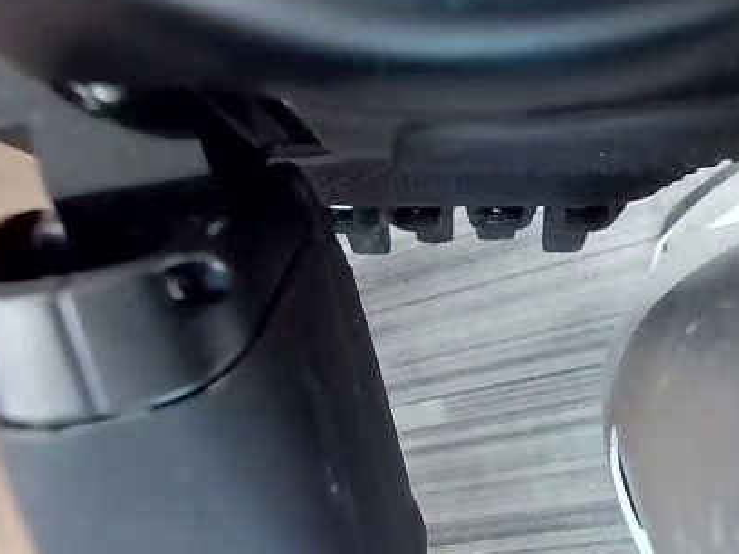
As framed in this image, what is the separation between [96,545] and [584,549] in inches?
23.41

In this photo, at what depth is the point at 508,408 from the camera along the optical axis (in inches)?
22.90

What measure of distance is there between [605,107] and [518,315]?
0.569 m

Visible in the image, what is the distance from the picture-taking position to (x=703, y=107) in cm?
5.2

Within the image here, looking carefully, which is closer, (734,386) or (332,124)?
(332,124)

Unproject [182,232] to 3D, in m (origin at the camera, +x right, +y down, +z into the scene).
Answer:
(-0.016, -0.003, 0.048)

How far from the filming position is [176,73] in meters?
0.050

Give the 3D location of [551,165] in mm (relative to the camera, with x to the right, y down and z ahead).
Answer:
(23, -14, 68)

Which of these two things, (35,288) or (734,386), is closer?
(35,288)

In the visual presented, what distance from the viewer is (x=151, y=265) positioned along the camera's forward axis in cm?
4.4

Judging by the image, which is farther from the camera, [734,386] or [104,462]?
[734,386]

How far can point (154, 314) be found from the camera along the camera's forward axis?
0.144 feet

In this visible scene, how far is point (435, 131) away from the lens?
0.189 feet

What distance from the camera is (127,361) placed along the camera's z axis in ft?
0.146

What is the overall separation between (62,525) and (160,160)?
0.034 m

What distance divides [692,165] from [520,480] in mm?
562

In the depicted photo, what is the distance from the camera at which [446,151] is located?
0.208 ft

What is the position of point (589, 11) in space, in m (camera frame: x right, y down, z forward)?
(0.018, -0.021, 0.045)

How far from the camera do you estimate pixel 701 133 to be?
0.057 m

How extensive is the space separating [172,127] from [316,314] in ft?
0.067
